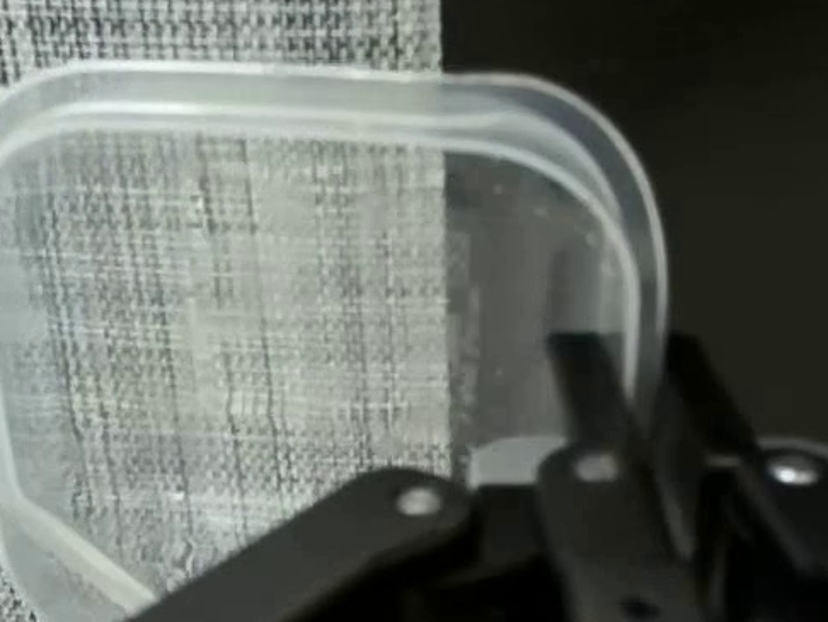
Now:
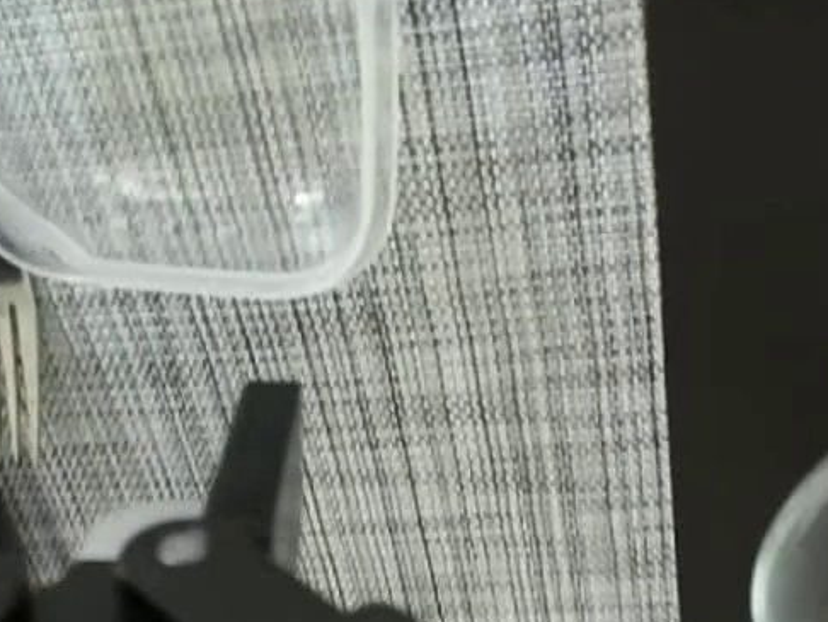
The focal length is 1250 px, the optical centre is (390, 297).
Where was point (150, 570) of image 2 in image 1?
on the gripper
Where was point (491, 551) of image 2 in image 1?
out of view
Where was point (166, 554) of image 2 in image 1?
on the gripper
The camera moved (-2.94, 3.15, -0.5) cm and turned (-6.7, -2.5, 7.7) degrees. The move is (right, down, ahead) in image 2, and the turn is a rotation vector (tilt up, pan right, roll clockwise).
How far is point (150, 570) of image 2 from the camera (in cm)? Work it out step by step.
In image 1: it moves with the camera, so can't triangulate
Depth ≈ 11.1 cm
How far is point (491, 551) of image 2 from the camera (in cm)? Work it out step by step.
In image 1: out of view, so can't triangulate
Depth ≈ 33.2 cm
